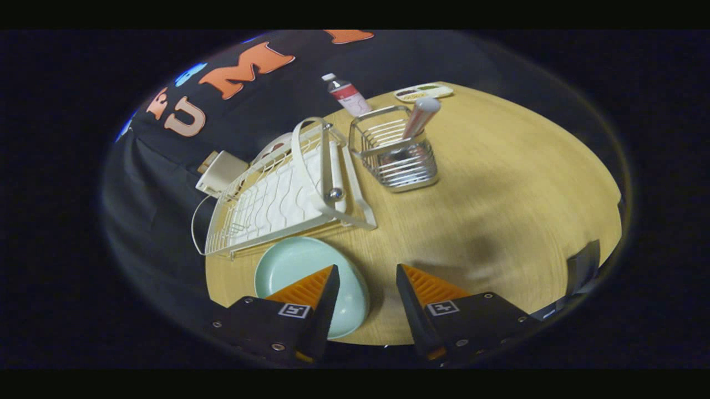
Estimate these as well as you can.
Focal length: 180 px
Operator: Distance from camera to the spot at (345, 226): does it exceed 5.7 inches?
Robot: yep
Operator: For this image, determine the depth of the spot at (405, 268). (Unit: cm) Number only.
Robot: 12.9
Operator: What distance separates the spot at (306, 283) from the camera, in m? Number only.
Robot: 0.110
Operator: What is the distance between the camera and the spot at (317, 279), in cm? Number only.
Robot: 11.8
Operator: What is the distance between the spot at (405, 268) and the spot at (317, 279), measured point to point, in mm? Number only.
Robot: 67
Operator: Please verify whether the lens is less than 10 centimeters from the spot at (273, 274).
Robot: nope
